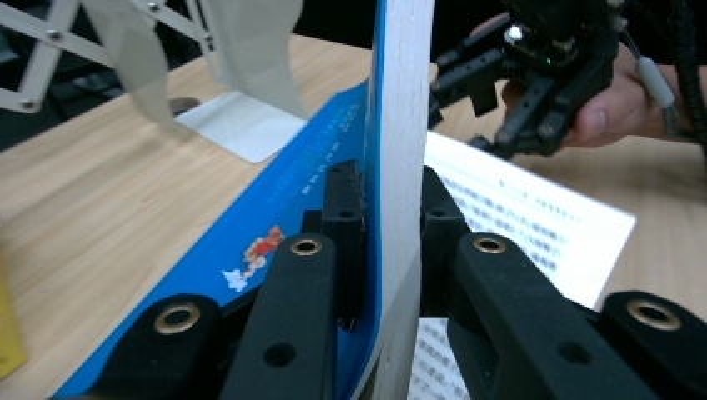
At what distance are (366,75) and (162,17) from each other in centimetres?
23.5

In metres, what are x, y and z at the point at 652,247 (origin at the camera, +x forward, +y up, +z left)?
(0.265, -0.035, -0.221)

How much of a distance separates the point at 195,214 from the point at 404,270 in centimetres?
25.5

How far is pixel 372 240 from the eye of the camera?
0.081 metres

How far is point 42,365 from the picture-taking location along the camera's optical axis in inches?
8.14

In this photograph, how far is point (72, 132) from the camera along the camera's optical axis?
0.379 metres

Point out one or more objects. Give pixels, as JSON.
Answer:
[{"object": "blue cover", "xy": [275, 225]}]

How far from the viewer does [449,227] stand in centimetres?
8.3

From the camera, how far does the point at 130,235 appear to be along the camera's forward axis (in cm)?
27.6

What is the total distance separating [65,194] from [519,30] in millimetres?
377

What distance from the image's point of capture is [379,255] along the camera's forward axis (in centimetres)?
7.7

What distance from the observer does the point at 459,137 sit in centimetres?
36.6

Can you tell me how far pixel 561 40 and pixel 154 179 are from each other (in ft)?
1.076

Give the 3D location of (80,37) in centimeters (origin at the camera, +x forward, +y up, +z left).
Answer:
(30.1, 13.7, 22.8)

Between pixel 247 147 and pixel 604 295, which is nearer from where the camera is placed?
pixel 604 295

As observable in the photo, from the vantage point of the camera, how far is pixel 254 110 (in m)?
0.404

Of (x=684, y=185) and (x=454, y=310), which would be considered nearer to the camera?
(x=454, y=310)

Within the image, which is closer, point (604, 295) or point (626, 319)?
point (626, 319)
